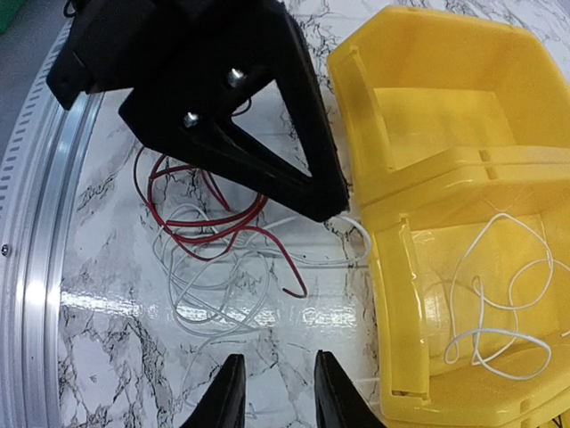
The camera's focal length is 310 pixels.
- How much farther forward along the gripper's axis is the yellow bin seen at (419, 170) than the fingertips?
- Around 7.4 cm to go.
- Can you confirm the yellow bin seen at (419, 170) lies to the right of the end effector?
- Yes.
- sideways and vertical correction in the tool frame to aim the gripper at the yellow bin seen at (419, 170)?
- Move the gripper 7.0 cm to the right and 4.4 cm up.
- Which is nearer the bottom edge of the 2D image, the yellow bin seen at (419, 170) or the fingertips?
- The fingertips are nearer the bottom of the 2D image than the yellow bin seen at (419, 170).
